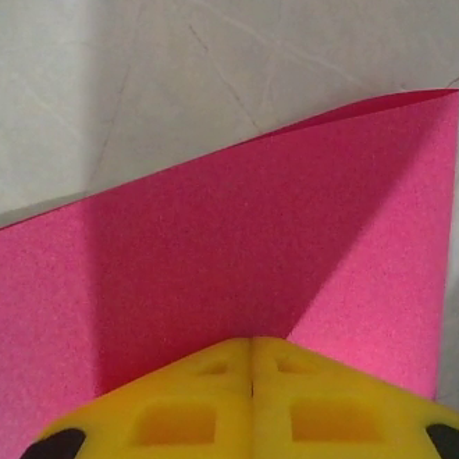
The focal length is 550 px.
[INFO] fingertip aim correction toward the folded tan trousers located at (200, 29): No folded tan trousers in this image.
